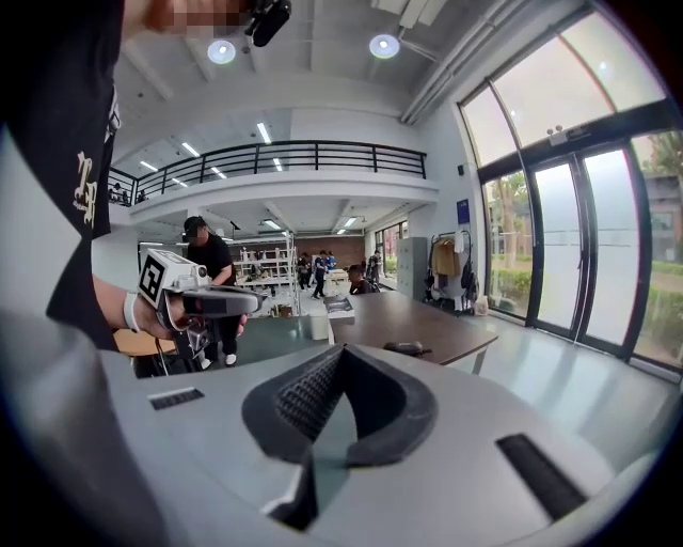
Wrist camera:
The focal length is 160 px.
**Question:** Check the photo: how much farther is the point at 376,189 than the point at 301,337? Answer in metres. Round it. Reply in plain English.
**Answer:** The extra depth of the point at 376,189 over the point at 301,337 is 0.7 m.

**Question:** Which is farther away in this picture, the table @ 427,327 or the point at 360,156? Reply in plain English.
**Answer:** Of the table @ 427,327 and the point at 360,156, the one farther from the camera is the point at 360,156.

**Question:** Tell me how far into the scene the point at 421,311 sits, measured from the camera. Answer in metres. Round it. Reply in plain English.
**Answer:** The point at 421,311 has a depth from the camera of 1.1 m.

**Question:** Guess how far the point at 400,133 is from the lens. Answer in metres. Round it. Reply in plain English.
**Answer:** The distance between the camera and the point at 400,133 comes out to 3.3 m.

